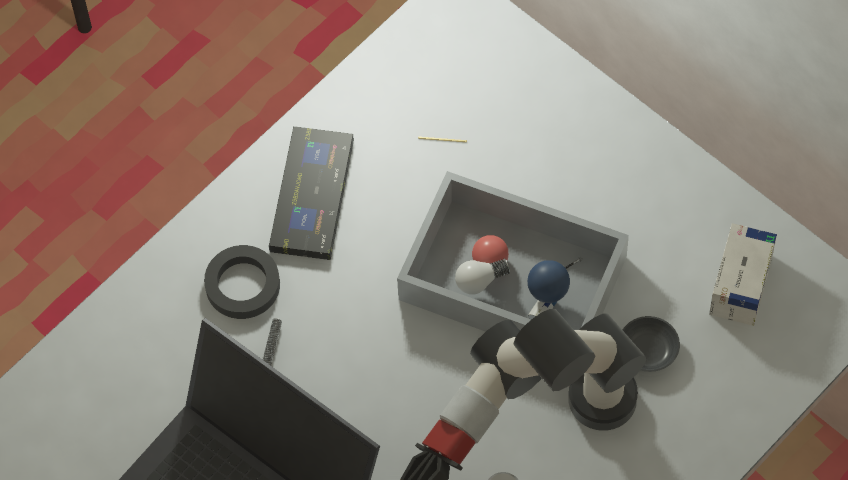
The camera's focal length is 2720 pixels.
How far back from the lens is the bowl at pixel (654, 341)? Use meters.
4.15 meters
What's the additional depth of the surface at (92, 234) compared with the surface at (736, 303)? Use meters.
1.10 meters
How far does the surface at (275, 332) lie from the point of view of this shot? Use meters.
4.15 meters
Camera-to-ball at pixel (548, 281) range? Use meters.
4.10 meters
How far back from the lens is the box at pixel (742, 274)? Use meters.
4.12 meters
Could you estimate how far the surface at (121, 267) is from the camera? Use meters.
4.23 meters
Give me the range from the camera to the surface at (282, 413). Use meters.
3.96 meters
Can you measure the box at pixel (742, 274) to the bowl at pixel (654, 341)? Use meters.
0.17 meters
